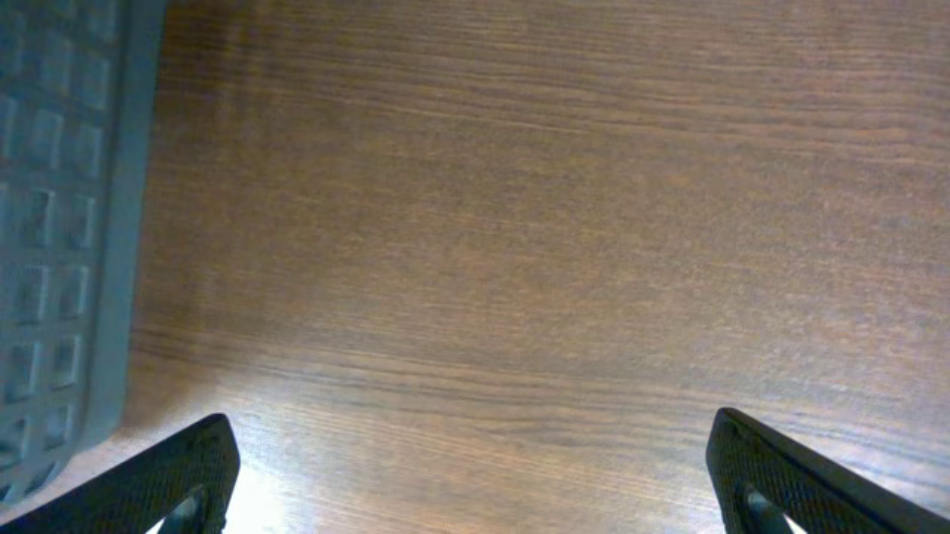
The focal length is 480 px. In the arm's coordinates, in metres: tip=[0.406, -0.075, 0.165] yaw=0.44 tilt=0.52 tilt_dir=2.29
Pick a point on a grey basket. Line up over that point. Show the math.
Grey basket: pixel (77, 43)
Spot straight below the gripper: (522, 343)
Error right in the image ≈ -0.216 m
Error up in the image ≈ 0.149 m
Image right, in the arm's axes = (cos(yaw), sin(yaw)) = (cos(0.44), sin(0.44)) = (0.905, 0.426)
Image up, in the arm's axes = (-sin(yaw), cos(yaw)) = (-0.426, 0.905)
Move = error right * image right + error up * image up = -0.216 * (0.905, 0.426) + 0.149 * (-0.426, 0.905) = (-0.259, 0.043) m
Target = tip + move = (0.406, -0.075) + (-0.259, 0.043) = (0.147, -0.032) m
Length of the move = sqrt((-0.259)^2 + 0.043^2) = 0.263 m
Already lined up (within 0.02 m)? 0.263 >= 0.02, so no
